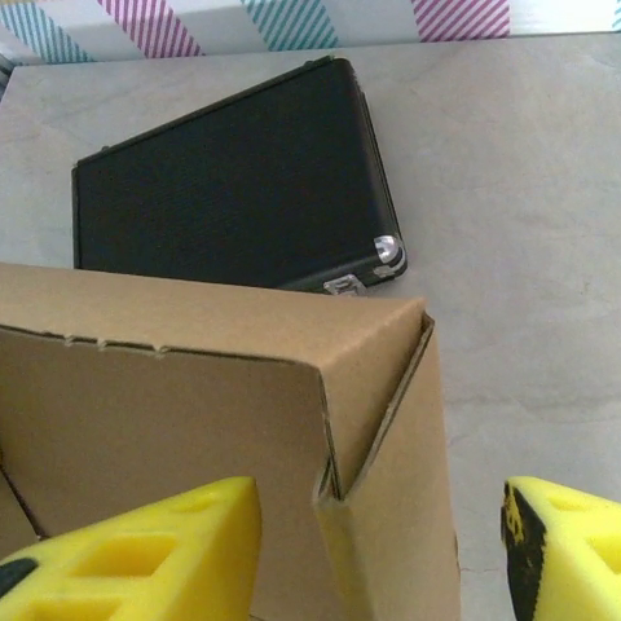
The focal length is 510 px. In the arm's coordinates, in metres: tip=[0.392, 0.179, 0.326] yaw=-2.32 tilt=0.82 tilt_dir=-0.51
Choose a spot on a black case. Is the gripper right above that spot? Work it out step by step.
Black case: at (224, 194)
Spot straight below the gripper: (481, 489)
Gap right in the picture ≈ -0.194 m
Gap up in the picture ≈ 0.240 m
Picture right, in the arm's axes = (cos(yaw), sin(yaw)) = (cos(-2.32), sin(-2.32)) = (-0.681, -0.732)
Picture up, in the arm's axes = (-sin(yaw), cos(yaw)) = (0.732, -0.681)
Move = gap right * picture right + gap up * picture up = -0.194 * (-0.681, -0.732) + 0.240 * (0.732, -0.681) = (0.308, -0.021) m
Target = tip + move = (0.392, 0.179) + (0.308, -0.021) = (0.700, 0.158) m
Distance to move = sqrt(0.308^2 + (-0.021)^2) = 0.309 m
Lined up (within 0.02 m)? 0.309 >= 0.02, so no
